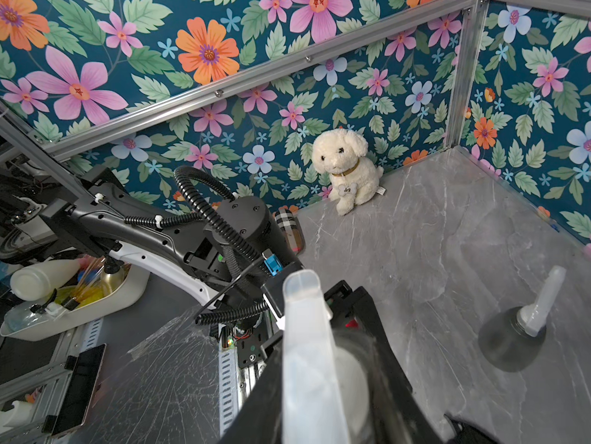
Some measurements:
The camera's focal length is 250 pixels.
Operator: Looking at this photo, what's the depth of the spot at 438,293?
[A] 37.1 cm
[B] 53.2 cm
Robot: B
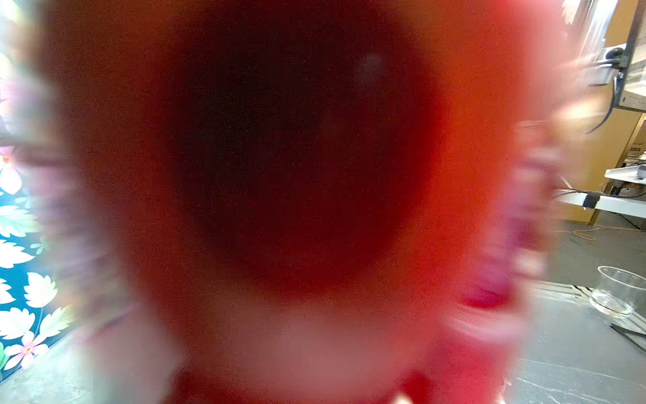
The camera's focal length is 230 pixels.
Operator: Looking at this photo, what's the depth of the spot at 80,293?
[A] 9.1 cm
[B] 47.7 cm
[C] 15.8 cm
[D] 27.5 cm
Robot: A
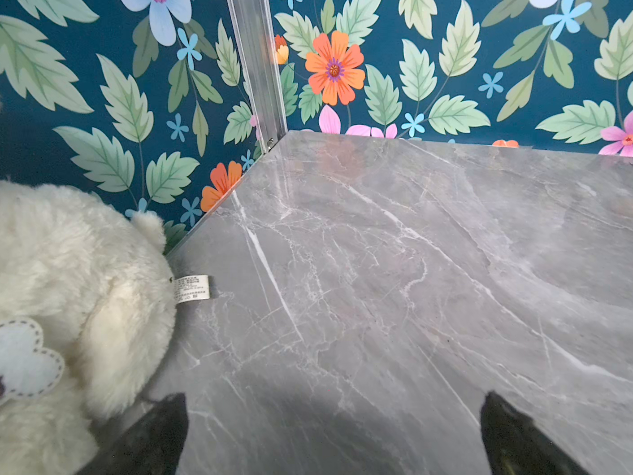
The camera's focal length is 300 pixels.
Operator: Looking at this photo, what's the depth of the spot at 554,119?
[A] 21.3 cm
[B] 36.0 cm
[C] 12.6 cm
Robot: B
